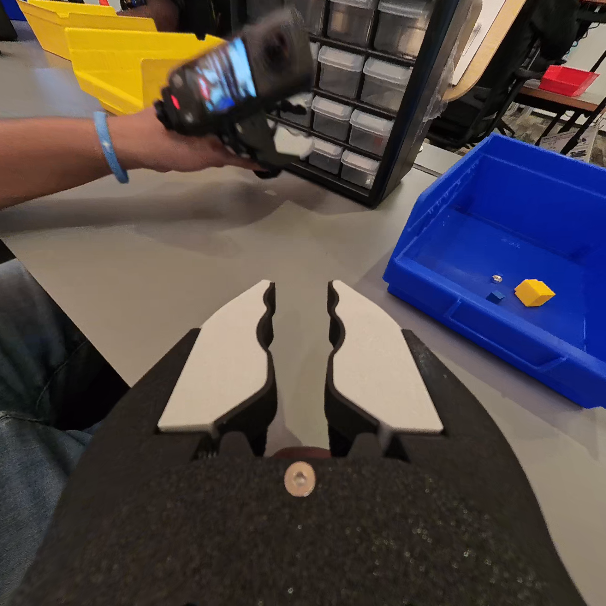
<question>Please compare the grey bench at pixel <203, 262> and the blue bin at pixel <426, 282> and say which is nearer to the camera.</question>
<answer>The blue bin</answer>
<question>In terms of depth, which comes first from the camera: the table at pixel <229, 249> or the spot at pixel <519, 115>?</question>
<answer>The table at pixel <229, 249></answer>
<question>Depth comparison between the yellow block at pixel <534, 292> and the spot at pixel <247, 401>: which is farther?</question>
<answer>The yellow block at pixel <534, 292></answer>
